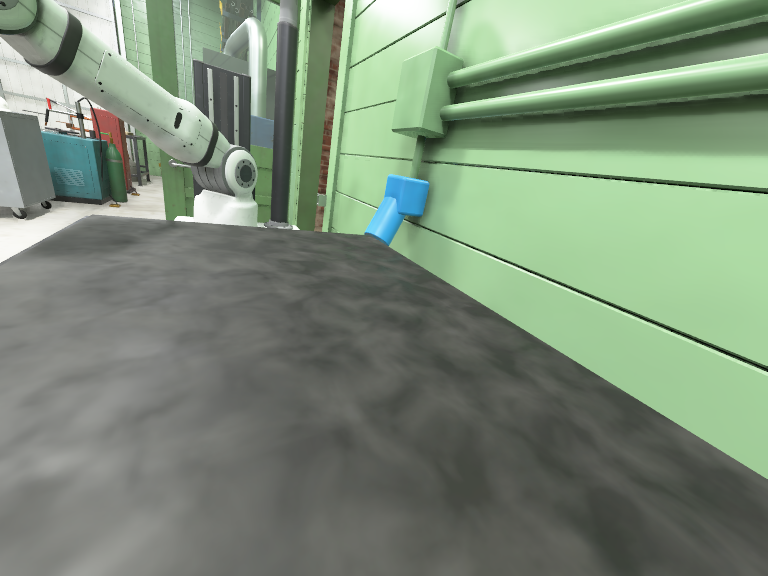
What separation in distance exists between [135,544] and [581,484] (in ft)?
0.640

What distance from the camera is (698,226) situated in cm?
35.6

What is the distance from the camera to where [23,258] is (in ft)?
0.871

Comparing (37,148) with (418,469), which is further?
(37,148)

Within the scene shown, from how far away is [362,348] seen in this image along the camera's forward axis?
0.753ft

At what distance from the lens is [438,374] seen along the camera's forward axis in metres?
0.216

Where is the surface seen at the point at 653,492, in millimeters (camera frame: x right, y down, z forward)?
(144, 109, 154)

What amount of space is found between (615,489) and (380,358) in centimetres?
15.2

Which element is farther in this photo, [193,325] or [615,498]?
[193,325]

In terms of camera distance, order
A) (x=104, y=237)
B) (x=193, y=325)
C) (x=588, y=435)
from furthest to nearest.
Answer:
1. (x=104, y=237)
2. (x=193, y=325)
3. (x=588, y=435)

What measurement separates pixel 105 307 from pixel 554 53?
670 mm

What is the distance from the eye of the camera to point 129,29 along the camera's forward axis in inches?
241.96

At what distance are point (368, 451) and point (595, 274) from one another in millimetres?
474

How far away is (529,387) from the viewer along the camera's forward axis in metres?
0.221

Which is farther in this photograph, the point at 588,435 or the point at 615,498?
the point at 588,435

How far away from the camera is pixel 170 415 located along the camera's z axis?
0.145 m

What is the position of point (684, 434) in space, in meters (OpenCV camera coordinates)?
(0.211, 0.103, 0.203)

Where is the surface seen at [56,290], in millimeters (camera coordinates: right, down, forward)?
(-258, 2, 228)

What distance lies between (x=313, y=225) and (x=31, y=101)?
8211 mm

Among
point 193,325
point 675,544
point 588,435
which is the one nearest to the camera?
point 675,544

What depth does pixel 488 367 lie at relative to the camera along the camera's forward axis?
9.33 inches

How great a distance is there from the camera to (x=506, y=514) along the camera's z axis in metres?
0.129

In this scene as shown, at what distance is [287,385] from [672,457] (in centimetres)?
24.4
